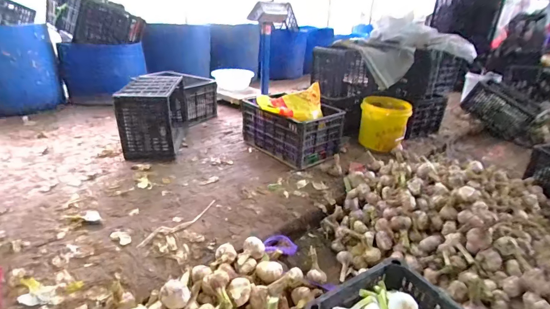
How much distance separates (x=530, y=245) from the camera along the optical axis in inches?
38.75

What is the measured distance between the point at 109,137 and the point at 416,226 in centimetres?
151.4

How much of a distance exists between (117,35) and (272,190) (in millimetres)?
1803

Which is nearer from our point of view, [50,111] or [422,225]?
[422,225]

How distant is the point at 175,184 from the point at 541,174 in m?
1.864

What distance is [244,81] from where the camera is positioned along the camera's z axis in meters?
2.438

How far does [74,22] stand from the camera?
6.842 ft

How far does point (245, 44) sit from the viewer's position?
2536 millimetres

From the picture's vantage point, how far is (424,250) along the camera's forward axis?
1.019 metres

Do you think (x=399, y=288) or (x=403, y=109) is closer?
(x=399, y=288)

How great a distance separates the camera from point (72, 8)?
2.050 m

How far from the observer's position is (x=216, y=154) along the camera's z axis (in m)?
1.549

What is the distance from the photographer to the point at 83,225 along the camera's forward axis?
100.7 centimetres

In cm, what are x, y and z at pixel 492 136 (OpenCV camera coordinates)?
(167.4, -13.8, 244.7)

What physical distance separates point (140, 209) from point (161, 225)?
13.9 centimetres

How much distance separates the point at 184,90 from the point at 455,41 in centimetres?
152.6

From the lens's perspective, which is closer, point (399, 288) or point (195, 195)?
point (399, 288)

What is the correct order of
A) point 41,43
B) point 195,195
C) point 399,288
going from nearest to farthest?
point 399,288 → point 195,195 → point 41,43

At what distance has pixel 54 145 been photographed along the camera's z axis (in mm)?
1573

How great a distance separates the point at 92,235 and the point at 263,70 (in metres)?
1.513

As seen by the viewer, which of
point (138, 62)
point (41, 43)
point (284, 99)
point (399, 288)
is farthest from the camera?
point (138, 62)

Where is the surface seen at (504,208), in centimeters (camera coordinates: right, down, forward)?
(80.0, 18.7, 110.6)

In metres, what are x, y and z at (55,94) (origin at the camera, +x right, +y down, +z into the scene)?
(-1.500, -0.412, 2.176)
